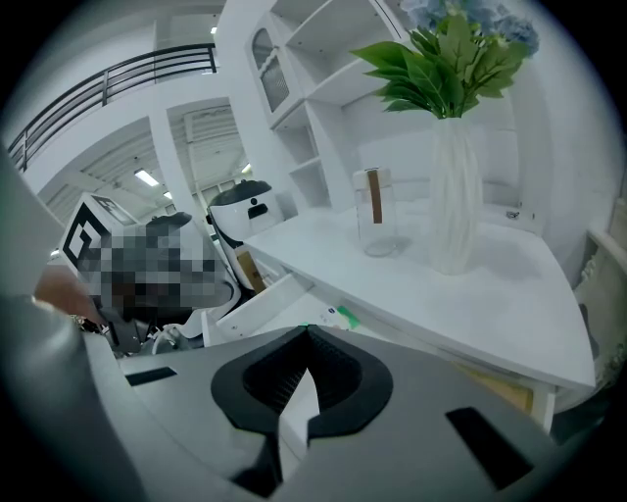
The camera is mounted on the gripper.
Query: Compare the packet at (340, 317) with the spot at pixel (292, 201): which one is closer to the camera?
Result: The packet at (340, 317)
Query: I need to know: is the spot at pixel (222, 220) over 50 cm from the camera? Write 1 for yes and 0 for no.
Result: 1
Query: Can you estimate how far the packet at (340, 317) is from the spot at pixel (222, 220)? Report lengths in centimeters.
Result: 108.7 cm
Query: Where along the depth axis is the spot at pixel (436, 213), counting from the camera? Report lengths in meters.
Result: 0.162 m
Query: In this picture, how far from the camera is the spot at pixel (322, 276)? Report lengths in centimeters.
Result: 27.0 cm
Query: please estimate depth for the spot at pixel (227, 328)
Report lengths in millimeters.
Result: 311 mm
